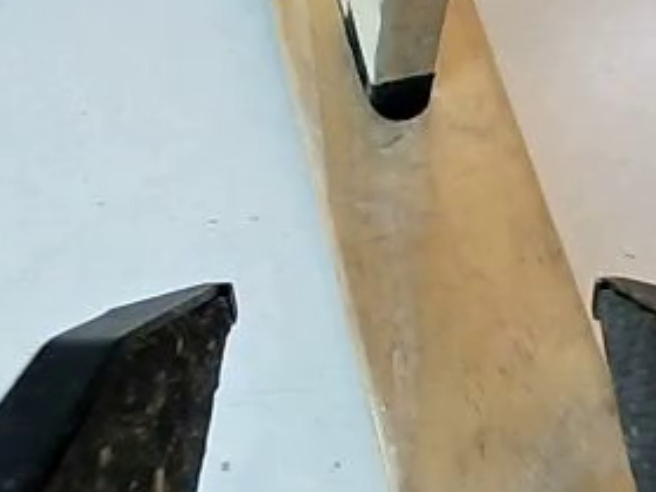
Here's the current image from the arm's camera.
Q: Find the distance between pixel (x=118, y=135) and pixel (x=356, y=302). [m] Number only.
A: 0.064
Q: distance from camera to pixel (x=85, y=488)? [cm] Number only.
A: 6.5
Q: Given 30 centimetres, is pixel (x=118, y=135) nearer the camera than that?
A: Yes.
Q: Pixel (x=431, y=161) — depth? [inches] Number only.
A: 5.0
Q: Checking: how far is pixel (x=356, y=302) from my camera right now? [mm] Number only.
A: 122
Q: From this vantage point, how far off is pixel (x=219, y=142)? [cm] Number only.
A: 14.7
